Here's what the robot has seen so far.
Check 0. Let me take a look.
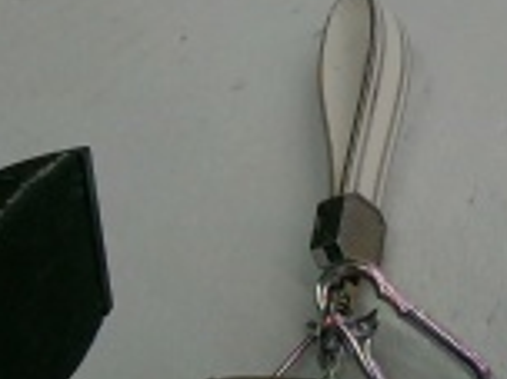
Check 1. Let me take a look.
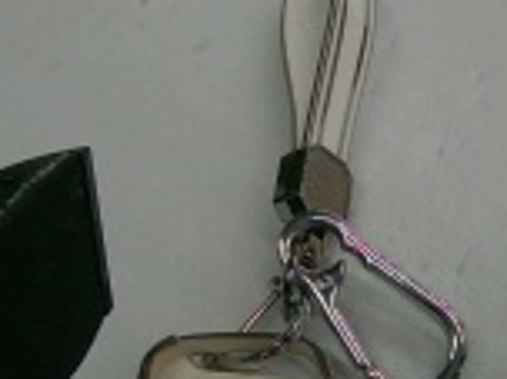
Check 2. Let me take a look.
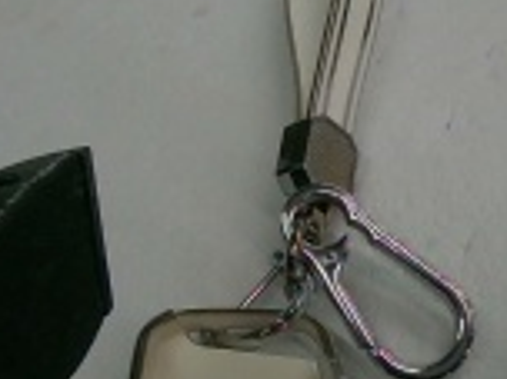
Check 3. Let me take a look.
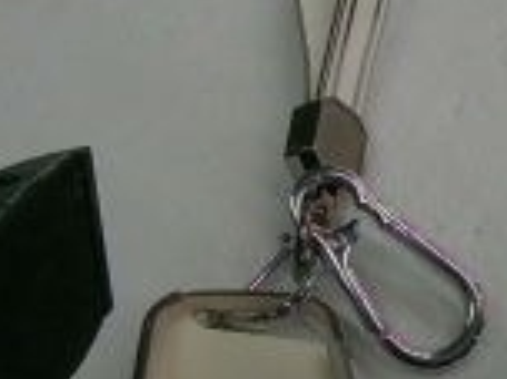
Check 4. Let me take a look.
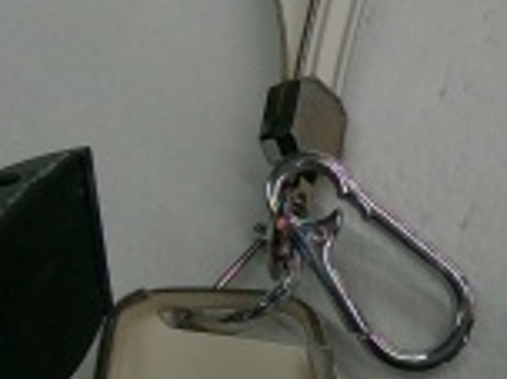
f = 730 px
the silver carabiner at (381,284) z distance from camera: 0.14 meters.
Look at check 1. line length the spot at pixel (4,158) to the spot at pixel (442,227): 0.11 meters.
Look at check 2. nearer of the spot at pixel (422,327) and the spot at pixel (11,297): The spot at pixel (11,297).
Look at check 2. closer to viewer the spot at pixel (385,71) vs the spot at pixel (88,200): The spot at pixel (88,200).
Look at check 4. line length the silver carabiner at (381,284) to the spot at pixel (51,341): 0.07 meters.
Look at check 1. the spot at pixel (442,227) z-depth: 0.16 meters.
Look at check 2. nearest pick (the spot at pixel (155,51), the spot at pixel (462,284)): The spot at pixel (462,284).
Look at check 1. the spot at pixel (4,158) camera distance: 0.20 meters.
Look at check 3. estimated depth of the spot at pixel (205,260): 0.16 meters.
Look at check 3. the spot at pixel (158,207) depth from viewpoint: 0.17 meters.
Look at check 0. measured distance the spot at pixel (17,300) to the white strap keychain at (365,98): 0.12 meters.
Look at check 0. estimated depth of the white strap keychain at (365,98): 0.18 meters.
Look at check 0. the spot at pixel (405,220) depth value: 0.18 meters.
